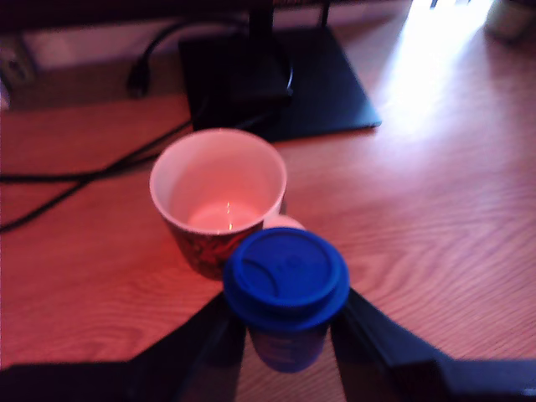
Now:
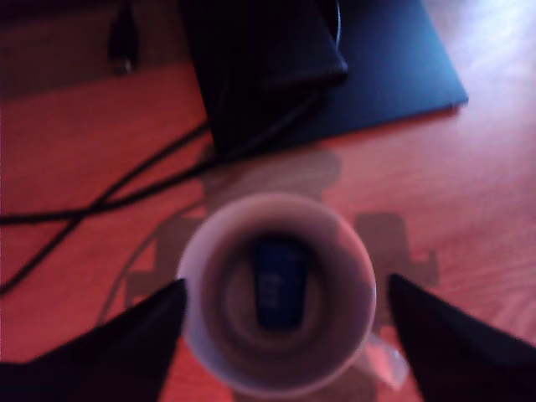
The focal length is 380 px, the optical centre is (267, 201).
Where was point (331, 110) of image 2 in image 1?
[281, 123]
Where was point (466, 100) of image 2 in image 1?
[380, 123]
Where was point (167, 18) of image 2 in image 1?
[172, 68]
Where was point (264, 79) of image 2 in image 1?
[232, 94]
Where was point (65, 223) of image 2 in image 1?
[75, 183]
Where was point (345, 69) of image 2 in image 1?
[290, 93]
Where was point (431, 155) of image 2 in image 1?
[354, 156]
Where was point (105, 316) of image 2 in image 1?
[94, 245]
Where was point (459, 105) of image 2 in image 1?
[375, 127]
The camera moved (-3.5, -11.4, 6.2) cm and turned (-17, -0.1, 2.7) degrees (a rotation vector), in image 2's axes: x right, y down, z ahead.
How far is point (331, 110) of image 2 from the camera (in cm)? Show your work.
Match in image 1: (281, 123)
Lens distortion: small
Corrected for the turn = (281, 123) rotated by (17, 0.1, -2.7) degrees = (276, -7)
Parallax in y = -7 - 110 = -117 px
Pixels from centre = -7 - 201 = -208 px
Depth = (focal length * move down - pixels from centre * move ahead) / parallax = (380 * (-11.4) - (-208) * 6.2) / (-117) = (-4332 - (-1289.6)) / (-117) = -3042.4 / (-117) = 26.0 cm
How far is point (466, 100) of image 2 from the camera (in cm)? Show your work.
Match in image 1: (380, 123)
Lens distortion: small
Corrected for the turn = (380, 123) rotated by (17, 0.1, -2.7) degrees = (387, -12)
Parallax in y = -12 - 100 = -112 px
Pixels from centre = -12 - 201 = -213 px
Depth = (focal length * move down - pixels from centre * move ahead) / parallax = (380 * (-11.4) - (-213) * 6.2) / (-112) = (-4332 - (-1320.6)) / (-112) = -3011.4 / (-112) = 26.9 cm
